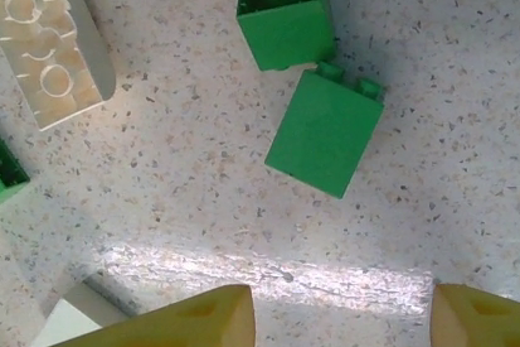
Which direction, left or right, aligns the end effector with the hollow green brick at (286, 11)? Left.
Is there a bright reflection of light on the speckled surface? Yes, near the gripper.
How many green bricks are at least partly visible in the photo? There are three green bricks at least partly visible.
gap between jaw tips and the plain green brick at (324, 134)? 0.091 m.
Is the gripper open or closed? It is open.
